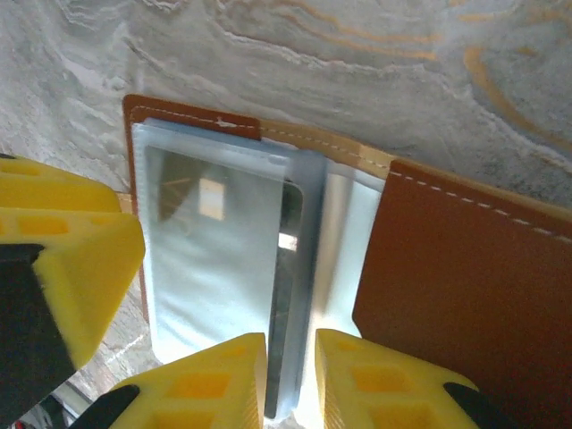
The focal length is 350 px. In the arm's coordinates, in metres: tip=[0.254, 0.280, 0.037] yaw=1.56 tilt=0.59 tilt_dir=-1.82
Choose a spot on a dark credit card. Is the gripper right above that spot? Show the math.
Dark credit card: pixel (284, 295)
Where the gripper would land: (309, 328)
Gap right in the picture ~ -0.005 m
Gap up in the picture ~ 0.012 m
Picture right, in the arm's axes = (cos(yaw), sin(yaw)) = (cos(1.56), sin(1.56)) = (0.011, 1.000)
Picture up, in the arm's axes = (-sin(yaw), cos(yaw)) = (-1.000, 0.011)
Move = gap right * picture right + gap up * picture up = -0.005 * (0.011, 1.000) + 0.012 * (-1.000, 0.011) = (-0.012, -0.005) m
Target = tip + move = (0.254, 0.280) + (-0.012, -0.005) = (0.242, 0.275) m
Distance to move = sqrt((-0.012)**2 + (-0.005)**2) = 0.013 m
Lined up (within 0.02 m)? 0.013 < 0.02, so yes
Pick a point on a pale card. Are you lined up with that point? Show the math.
Pale card: pixel (214, 250)
Where the gripper would land: (309, 328)
Gap right in the picture ~ -0.028 m
Gap up in the picture ~ 0.021 m
Picture right, in the arm's axes = (cos(yaw), sin(yaw)) = (cos(1.56), sin(1.56)) = (0.011, 1.000)
Picture up, in the arm's axes = (-sin(yaw), cos(yaw)) = (-1.000, 0.011)
Move = gap right * picture right + gap up * picture up = -0.028 * (0.011, 1.000) + 0.021 * (-1.000, 0.011) = (-0.021, -0.028) m
Target = tip + move = (0.254, 0.280) + (-0.021, -0.028) = (0.233, 0.252) m
Distance to move = sqrt((-0.021)**2 + (-0.028)**2) = 0.035 m
Lined up (within 0.02 m)? 0.035 >= 0.02, so no
